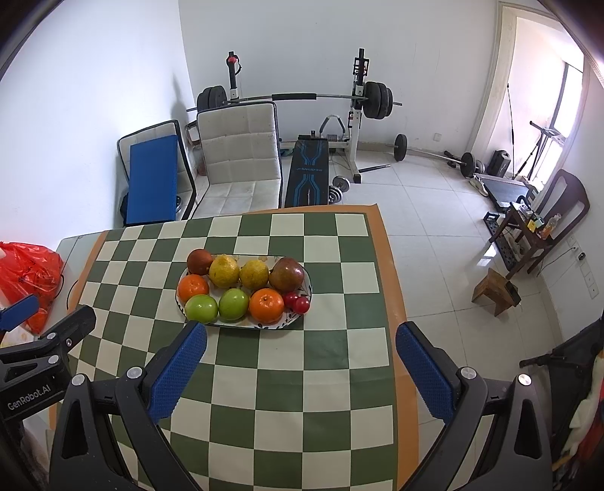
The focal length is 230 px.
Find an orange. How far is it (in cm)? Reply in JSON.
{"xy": [267, 306], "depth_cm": 39.3}
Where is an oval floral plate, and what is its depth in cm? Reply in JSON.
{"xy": [288, 316], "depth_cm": 42.1}
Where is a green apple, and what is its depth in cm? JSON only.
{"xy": [233, 302], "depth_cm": 39.5}
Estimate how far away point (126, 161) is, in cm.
97.8
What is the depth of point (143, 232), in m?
0.58
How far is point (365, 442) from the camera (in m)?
0.29
